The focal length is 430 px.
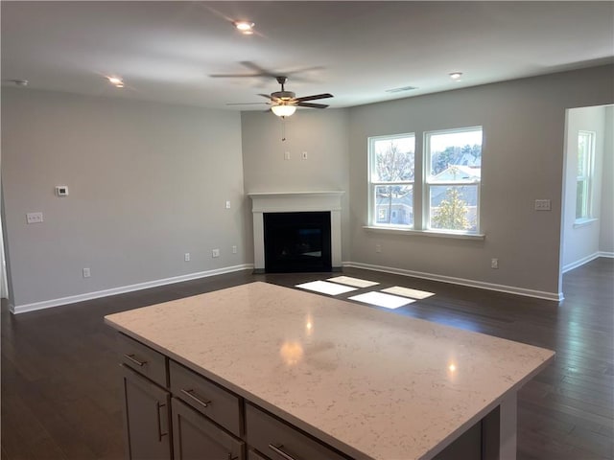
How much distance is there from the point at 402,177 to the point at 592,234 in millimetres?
3738

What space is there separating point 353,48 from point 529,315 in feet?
10.7

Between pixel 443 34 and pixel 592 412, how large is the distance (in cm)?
290

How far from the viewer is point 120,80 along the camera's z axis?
187 inches

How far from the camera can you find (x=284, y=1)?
8.95ft

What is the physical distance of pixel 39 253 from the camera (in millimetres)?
5246

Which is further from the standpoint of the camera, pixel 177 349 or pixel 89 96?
pixel 89 96

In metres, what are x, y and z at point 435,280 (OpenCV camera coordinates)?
(1.85, 0.73, 6.23)

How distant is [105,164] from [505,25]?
4869 mm

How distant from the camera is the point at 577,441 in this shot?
2438 millimetres

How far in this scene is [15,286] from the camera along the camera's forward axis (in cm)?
509

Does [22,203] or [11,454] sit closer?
[11,454]

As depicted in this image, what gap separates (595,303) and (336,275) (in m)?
3.31

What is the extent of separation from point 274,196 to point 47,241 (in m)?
3.23

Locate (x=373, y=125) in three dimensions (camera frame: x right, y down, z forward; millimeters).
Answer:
(1042, -1642, 6746)

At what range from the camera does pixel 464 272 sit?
5.96m

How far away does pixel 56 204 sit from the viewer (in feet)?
17.5

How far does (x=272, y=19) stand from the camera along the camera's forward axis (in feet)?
9.95

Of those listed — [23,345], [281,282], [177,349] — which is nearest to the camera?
[177,349]

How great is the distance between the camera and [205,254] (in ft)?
22.5

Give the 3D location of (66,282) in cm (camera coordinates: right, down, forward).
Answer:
(-305, 66, 548)

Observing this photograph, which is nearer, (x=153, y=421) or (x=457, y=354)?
(x=457, y=354)

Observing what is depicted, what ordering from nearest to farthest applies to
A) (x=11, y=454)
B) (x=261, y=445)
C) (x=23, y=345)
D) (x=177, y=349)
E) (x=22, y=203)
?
(x=261, y=445)
(x=177, y=349)
(x=11, y=454)
(x=23, y=345)
(x=22, y=203)
